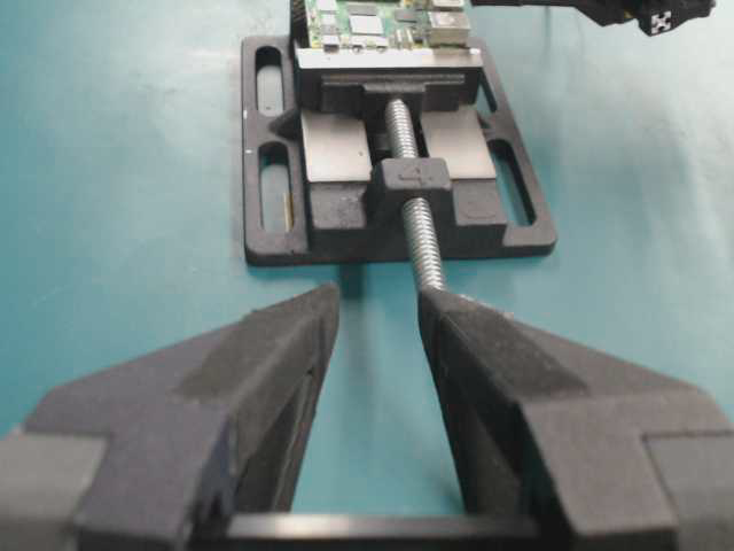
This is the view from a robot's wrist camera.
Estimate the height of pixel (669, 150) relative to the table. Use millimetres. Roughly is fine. 0
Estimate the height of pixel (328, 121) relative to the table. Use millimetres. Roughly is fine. 30
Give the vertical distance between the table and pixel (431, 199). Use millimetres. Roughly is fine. 46
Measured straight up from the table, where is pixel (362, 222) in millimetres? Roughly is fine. 27
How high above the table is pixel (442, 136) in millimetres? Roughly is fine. 31
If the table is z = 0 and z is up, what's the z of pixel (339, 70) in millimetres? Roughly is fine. 55
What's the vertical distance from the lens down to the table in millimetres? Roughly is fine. 290
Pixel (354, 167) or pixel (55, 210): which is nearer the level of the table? pixel (55, 210)
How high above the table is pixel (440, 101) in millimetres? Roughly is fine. 38
